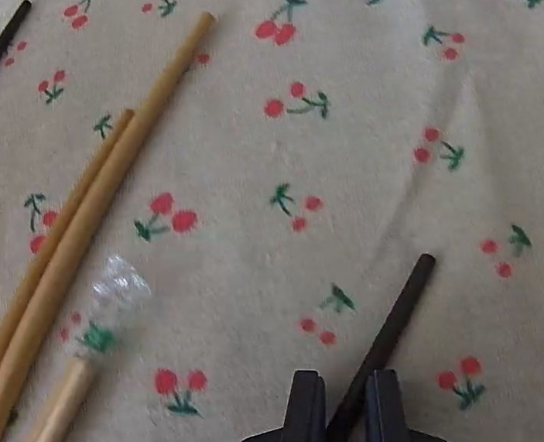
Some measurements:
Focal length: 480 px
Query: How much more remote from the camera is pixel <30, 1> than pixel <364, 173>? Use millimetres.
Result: about 51mm
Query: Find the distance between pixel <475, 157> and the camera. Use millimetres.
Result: about 136mm
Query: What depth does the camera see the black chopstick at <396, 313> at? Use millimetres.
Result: about 129mm
